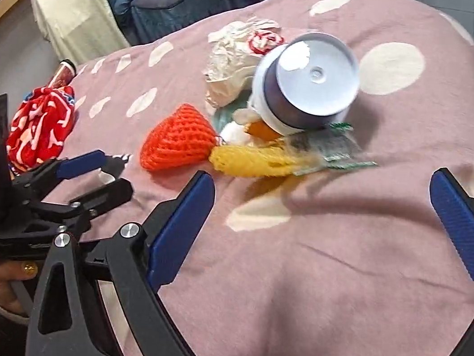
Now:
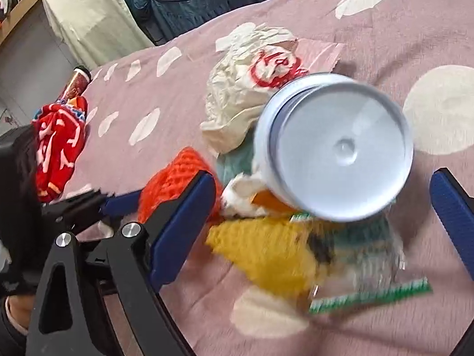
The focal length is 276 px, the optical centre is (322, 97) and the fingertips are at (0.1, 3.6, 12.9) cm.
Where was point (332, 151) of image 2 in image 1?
[309, 75]
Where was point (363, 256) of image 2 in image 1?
[329, 144]
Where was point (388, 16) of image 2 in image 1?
[350, 13]
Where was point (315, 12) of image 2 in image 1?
[293, 12]
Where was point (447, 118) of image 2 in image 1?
[388, 73]
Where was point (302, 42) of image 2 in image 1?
[284, 29]
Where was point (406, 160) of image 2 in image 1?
[355, 83]
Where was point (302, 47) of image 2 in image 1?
[284, 32]
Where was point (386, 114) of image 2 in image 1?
[343, 56]
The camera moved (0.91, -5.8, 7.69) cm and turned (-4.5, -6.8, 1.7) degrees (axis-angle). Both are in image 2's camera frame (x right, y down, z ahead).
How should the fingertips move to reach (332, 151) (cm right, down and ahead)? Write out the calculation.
Match in image 1: (309, 75)
Lens distortion: small
Corrected for the turn = (309, 75) rotated by (4.5, 6.8, -1.7) degrees = (341, 53)
Disparity in y = 53 - 151 = -98 px
Pixels from centre = 53 - 97 = -44 px
Depth = (focal length * move down - pixels from centre * move ahead) / disparity = (276 * (-5.8) - (-44) * 7.69) / (-98) = (-1600.8 - (-338.36)) / (-98) = -1262.44 / (-98) = 12.9 cm
Right of the camera = (x - centre x) * depth / focal length = (332 - 322) * 12.9 / 276 = 0.5 cm
Down from the camera = (y - centre y) * depth / focal length = (151 - 97) * 12.9 / 276 = 2.5 cm
From the fingertips = (right, down, depth) - fingertips = (0.5, 2.5, 12.9) - (0.1, 3.6, 12.9) = (0.4, -1.1, 0.0) cm
If I closed now, would that point be between the fingertips? maybe
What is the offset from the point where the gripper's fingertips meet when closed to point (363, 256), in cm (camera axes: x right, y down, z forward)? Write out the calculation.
Match in image 1: (329, 144)
Lens distortion: too large to triangulate
Depth ~ 11.5 cm
Right of the camera ~ 1.9 cm
Down from the camera ~ 7.6 cm
From the fingertips = (right, down, depth) - fingertips = (1.9, 7.6, 11.5) - (0.1, 3.6, 12.9) = (1.8, 4.0, -1.4) cm
If I closed now, would that point be between the fingertips? no
